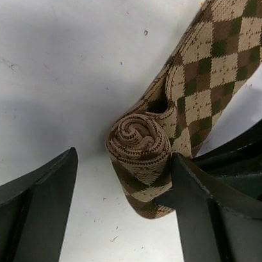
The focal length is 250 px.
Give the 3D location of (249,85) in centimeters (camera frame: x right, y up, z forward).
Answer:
(10.6, 4.0, 21.9)

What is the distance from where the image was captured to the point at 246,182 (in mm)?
166

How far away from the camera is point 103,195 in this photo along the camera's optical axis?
197 millimetres

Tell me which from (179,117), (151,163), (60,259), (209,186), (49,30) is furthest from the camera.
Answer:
(60,259)

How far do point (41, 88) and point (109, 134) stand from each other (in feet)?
0.161

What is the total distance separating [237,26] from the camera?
169mm

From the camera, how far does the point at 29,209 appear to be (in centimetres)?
8.3

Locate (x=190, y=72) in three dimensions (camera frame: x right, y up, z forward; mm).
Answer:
(40, 39, 167)

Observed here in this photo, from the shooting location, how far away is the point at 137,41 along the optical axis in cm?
14.8

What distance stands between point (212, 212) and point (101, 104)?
4.01 inches

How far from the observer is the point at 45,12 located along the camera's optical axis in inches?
4.61

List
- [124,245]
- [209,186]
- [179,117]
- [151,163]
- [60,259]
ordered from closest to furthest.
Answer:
[209,186] → [151,163] → [179,117] → [60,259] → [124,245]

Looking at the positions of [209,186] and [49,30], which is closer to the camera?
[209,186]

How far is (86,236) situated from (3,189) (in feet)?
0.463

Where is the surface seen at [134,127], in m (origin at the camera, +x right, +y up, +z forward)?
(0.002, 0.002, 0.154)

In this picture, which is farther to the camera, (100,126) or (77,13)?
(100,126)

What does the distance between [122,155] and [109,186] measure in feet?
0.179

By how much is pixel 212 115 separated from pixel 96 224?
5.13 inches

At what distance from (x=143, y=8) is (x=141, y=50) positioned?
0.024m

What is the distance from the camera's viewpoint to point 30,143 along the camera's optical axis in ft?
0.479

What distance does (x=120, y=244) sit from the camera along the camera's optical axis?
241mm

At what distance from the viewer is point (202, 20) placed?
0.153 meters

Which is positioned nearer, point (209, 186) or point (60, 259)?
point (209, 186)
